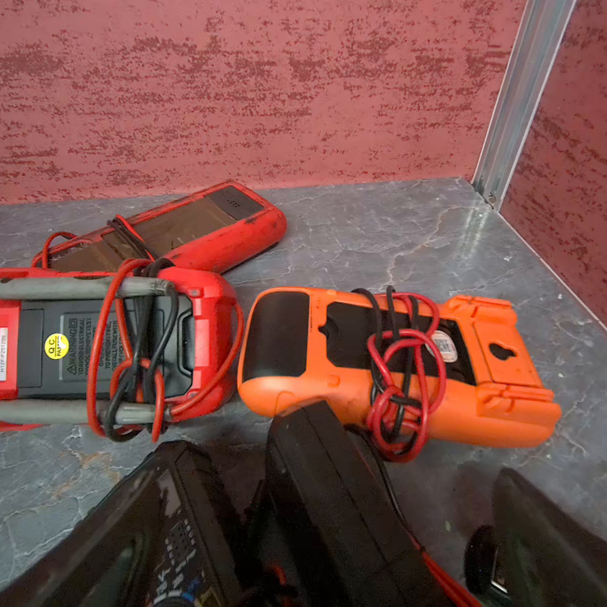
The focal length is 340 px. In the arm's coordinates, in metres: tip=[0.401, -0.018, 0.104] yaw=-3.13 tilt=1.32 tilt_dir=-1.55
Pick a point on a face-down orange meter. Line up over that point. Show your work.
Face-down orange meter: pixel (305, 359)
Spot straight below the gripper: (325, 527)
Offset right in the picture: about -0.011 m
Offset up in the picture: about 0.072 m
Picture right, in the arm's axes = (cos(yaw), sin(yaw)) = (cos(-3.13), sin(-3.13)) = (-1.000, -0.012)
Picture up, in the arm's axes = (-sin(yaw), cos(yaw)) = (0.012, -1.000)
Move = offset right * picture right + offset up * picture up = -0.011 * (-1.000, -0.012) + 0.072 * (0.012, -1.000) = (0.012, -0.072) m
New position = tip + move = (0.401, -0.018) + (0.012, -0.072) = (0.413, -0.090) m
Length of the move = sqrt(0.012^2 + (-0.072)^2) = 0.073 m
Lined up already (within 0.02 m)? 0.073 >= 0.02, so no
